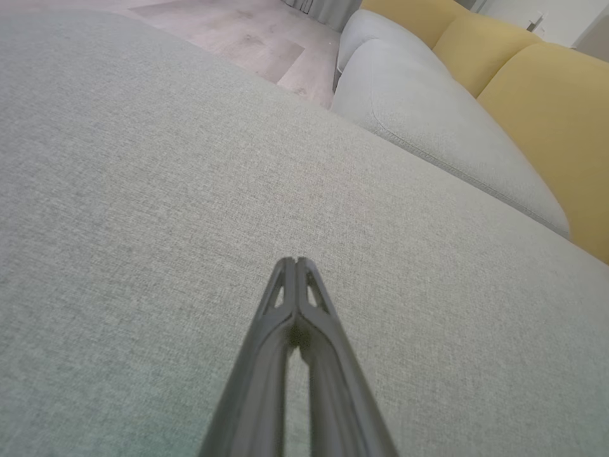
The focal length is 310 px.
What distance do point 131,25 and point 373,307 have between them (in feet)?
1.332

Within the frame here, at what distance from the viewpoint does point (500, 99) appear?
131.0 centimetres

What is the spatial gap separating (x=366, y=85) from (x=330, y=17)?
113.77 inches

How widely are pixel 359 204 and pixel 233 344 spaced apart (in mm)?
154

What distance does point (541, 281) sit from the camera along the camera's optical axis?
0.974 ft

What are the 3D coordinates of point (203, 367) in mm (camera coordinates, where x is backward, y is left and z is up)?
(-131, 44, -61)

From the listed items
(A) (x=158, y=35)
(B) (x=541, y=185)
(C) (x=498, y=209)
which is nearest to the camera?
(A) (x=158, y=35)

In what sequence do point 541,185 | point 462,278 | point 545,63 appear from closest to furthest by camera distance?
point 462,278
point 541,185
point 545,63

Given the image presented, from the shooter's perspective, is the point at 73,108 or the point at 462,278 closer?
the point at 73,108

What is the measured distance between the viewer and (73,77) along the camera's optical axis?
0.225 meters

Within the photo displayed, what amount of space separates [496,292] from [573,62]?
124.0 centimetres

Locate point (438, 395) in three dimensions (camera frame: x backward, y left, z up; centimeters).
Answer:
(-16.9, -7.4, -9.3)

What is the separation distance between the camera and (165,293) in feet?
0.474

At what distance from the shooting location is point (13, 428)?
0.096 meters

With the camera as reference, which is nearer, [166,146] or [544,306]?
[166,146]

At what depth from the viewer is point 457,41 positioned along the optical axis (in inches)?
77.78

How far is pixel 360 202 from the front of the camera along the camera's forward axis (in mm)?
258

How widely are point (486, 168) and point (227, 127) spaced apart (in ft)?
1.898

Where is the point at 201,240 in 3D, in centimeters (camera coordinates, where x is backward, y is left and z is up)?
(-17.0, 5.7, -0.7)

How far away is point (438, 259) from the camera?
24.8cm

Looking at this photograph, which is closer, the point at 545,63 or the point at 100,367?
the point at 100,367

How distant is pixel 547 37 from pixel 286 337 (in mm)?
2350

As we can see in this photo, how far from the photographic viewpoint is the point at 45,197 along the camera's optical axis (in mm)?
150
